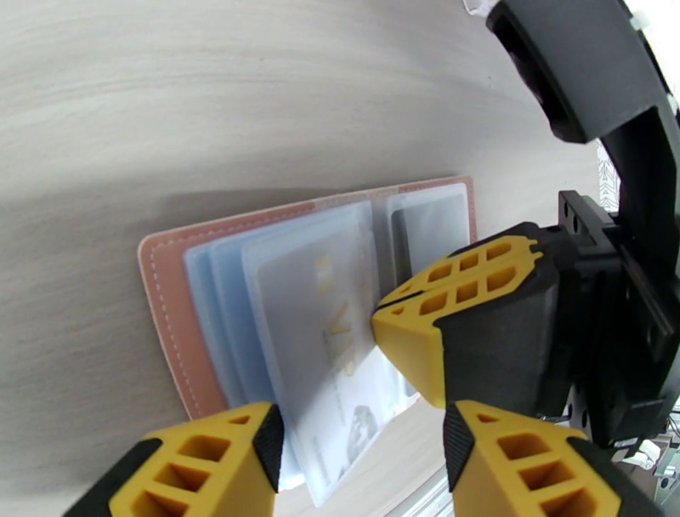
Q1. Compute the depth of the point at (415,209) in camera coordinates.
A1. Around 14.2 cm

Q2. Which is the more distant of the point at (433,370) and the point at (351,477)?
A2. The point at (351,477)

Q3. I'd like the distance from the camera to the point at (218,236).
A3. Around 9.4 cm

Q4. How far is the point at (257,93) from me, looking through this camera?
A4. Around 10.4 cm

Q5. Estimate the distance between the camera and the point at (302,507).
A5. Around 12.7 cm

Q6. Along the viewing direction, how far away is the point at (497,202)?
A6. Around 21.6 cm

